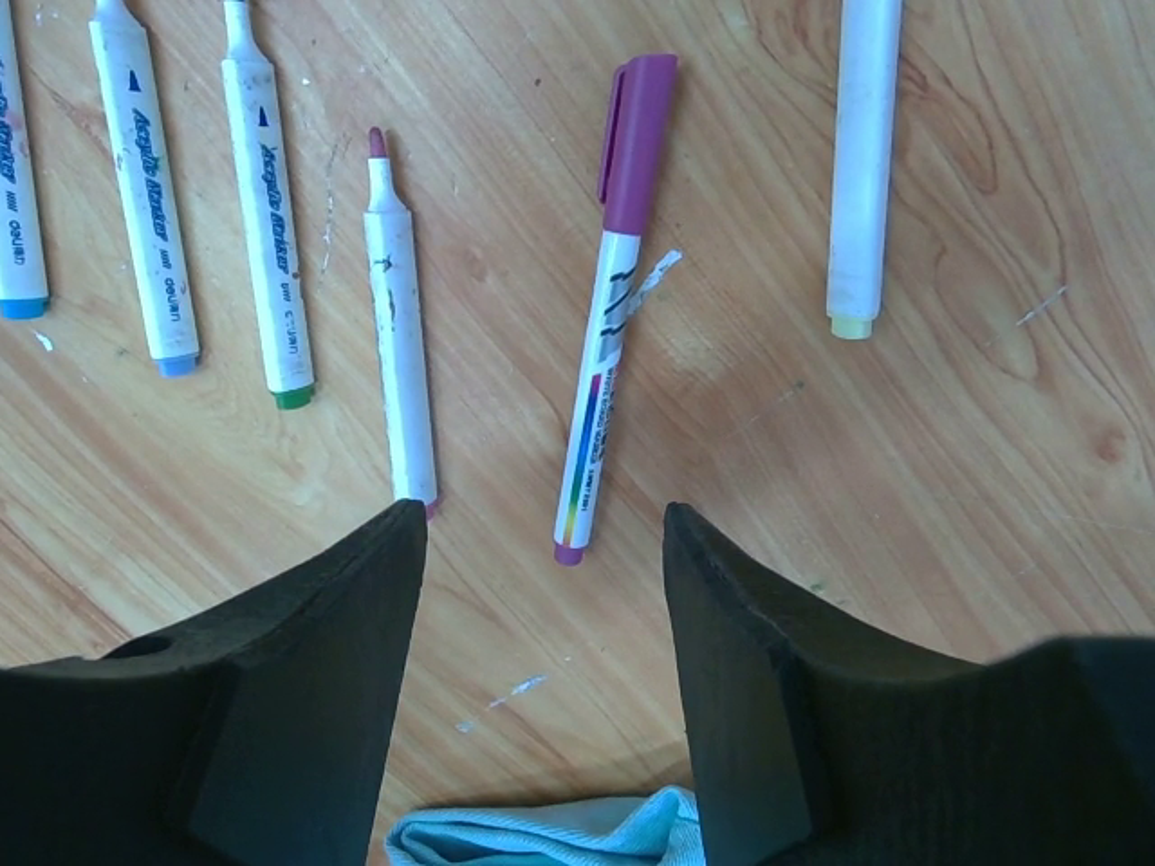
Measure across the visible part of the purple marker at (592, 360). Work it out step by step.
Real span ≈ 13.9 cm
Edges: (556, 557), (649, 55)
Span in the image = √((649 − 556)² + (557 − 55)²) = 511 px
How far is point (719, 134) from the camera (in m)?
0.176
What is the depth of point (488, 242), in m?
0.192
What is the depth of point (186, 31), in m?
0.181
